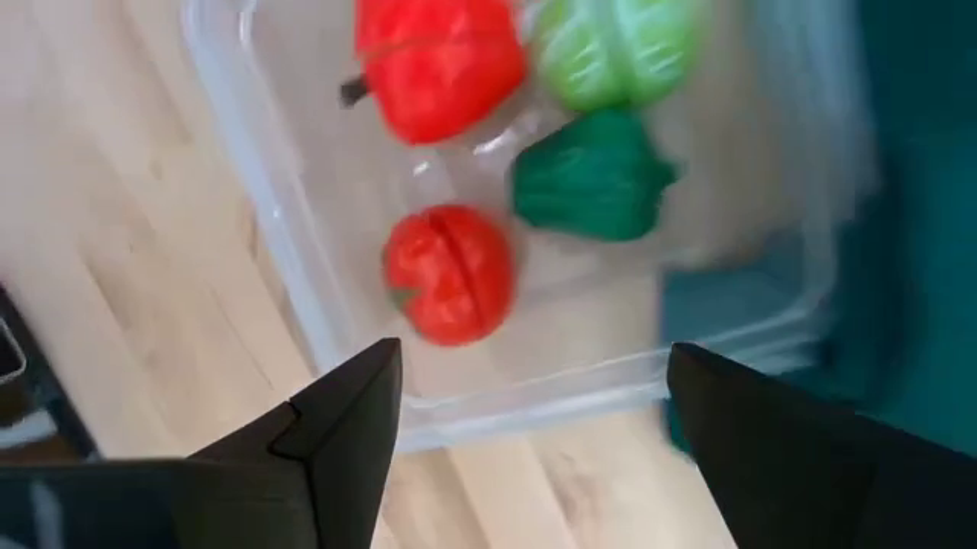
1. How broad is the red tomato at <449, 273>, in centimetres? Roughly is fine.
4 cm
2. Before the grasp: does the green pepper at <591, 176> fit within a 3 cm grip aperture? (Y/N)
N
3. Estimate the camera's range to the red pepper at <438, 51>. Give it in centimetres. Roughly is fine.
15 cm
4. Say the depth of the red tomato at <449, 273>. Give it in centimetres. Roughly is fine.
17 cm
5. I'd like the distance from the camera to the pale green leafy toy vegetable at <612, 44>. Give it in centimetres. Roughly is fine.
15 cm
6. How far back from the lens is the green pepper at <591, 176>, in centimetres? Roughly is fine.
16 cm
